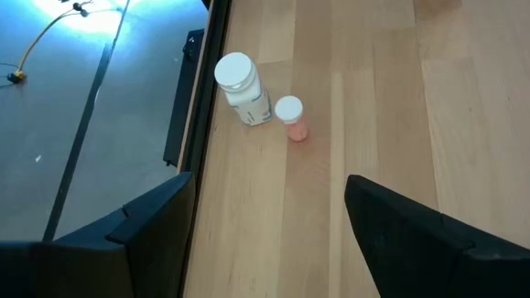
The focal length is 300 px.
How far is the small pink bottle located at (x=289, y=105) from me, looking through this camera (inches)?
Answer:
about 11.1 inches
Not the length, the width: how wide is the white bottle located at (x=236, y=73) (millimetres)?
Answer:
about 37 millimetres
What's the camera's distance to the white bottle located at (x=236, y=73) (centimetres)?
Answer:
about 29.0 centimetres
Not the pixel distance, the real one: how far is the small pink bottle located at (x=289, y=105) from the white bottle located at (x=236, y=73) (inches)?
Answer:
about 2.4 inches
